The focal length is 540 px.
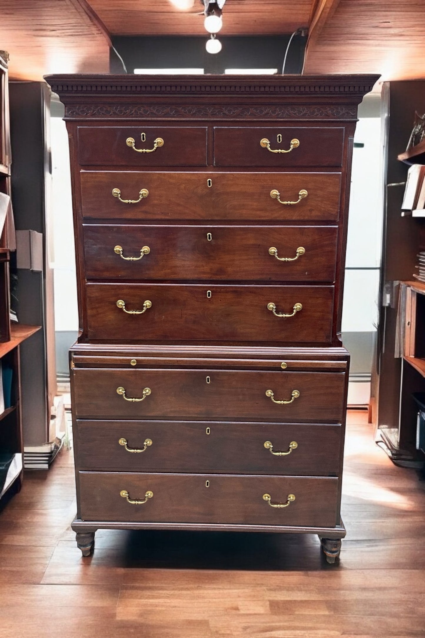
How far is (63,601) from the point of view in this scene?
191 centimetres

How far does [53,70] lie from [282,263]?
159 centimetres

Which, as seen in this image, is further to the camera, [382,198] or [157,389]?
[382,198]

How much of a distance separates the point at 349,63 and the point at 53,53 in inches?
54.4

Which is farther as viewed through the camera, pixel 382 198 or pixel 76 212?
pixel 382 198

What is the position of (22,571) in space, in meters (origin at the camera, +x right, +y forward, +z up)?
(-0.73, 2.07, -0.96)

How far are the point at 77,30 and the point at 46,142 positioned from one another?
2.24ft

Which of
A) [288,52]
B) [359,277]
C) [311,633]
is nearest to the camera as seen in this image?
[311,633]

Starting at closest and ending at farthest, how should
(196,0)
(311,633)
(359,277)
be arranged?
1. (311,633)
2. (196,0)
3. (359,277)

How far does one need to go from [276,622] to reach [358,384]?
2307 millimetres

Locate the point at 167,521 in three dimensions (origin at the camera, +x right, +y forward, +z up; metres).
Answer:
(-0.17, 2.11, -0.79)

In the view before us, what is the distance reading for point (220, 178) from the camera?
1959 mm

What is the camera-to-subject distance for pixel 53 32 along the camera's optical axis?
7.13 feet

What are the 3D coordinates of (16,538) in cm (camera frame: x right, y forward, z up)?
(-83, 228, -92)

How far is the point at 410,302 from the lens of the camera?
2768 mm

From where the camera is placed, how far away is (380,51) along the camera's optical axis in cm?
237

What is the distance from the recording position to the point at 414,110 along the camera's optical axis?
9.36 ft

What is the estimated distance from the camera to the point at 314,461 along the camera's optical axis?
2.06m

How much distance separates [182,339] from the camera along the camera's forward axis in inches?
80.9

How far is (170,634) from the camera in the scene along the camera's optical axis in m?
1.76

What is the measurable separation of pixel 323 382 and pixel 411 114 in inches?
66.1

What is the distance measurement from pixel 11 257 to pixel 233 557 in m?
1.79
